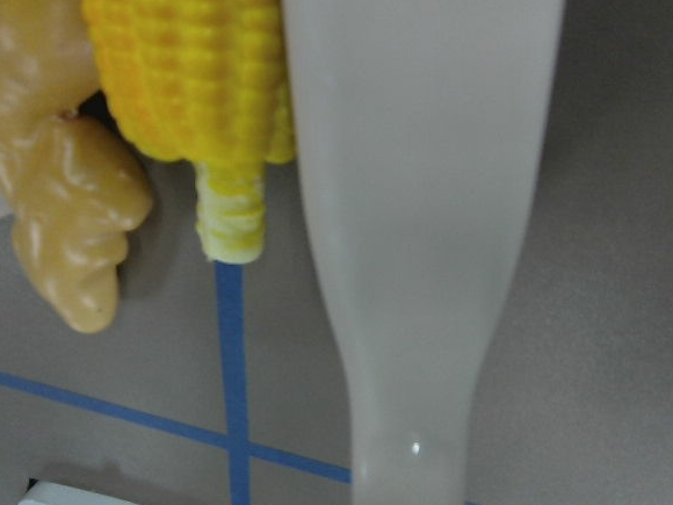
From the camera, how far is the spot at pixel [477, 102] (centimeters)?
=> 9.3 cm.
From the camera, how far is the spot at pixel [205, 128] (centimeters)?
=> 11.4 cm.
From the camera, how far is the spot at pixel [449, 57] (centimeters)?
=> 9.0 cm.
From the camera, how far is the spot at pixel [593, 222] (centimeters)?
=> 14.0 cm.
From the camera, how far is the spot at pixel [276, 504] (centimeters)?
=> 26.0 cm.
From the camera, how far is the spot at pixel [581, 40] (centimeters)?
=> 11.7 cm.
